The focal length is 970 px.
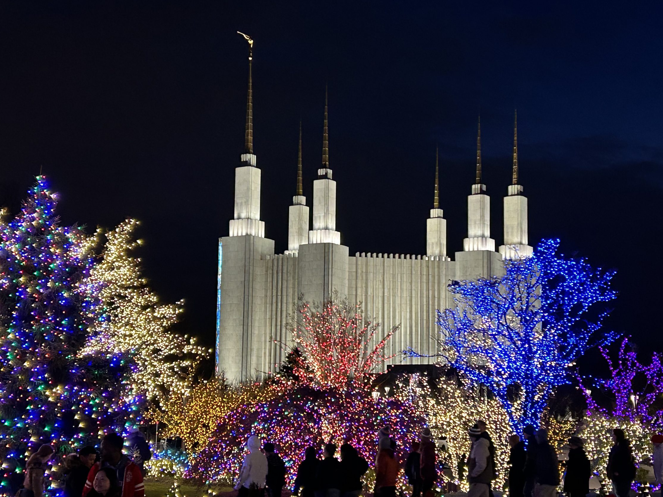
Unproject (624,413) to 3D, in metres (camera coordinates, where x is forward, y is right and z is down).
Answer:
(24.17, 7.36, 4.15)

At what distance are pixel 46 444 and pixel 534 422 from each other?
1204cm

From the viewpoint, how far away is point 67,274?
14648 millimetres

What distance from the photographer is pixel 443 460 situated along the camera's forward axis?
19.0 meters

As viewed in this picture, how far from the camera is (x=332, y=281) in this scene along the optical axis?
49.5 m

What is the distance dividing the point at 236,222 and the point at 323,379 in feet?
77.2

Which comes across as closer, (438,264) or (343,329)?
(343,329)

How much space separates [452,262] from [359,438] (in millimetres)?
36244

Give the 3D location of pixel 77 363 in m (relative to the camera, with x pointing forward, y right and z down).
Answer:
(14.30, -3.75, 1.69)

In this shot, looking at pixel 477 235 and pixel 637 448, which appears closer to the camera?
pixel 637 448

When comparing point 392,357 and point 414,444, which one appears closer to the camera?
point 414,444

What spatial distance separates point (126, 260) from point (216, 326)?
25796 mm

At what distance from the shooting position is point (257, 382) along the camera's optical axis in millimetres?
43663

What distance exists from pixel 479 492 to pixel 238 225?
39.8 meters

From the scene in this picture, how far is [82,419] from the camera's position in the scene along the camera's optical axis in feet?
46.2

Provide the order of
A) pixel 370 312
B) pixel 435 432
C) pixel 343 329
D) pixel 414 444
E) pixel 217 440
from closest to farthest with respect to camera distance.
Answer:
pixel 414 444
pixel 217 440
pixel 435 432
pixel 343 329
pixel 370 312

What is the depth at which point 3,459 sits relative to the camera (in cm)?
1384

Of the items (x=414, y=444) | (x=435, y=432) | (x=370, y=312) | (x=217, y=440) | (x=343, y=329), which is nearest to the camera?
(x=414, y=444)

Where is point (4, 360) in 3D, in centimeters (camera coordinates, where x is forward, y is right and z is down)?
(1423, -480, 165)

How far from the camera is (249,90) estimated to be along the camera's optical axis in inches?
2203

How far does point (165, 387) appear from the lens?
34.8m

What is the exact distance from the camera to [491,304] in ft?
79.1

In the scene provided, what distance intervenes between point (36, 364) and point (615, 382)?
566 inches
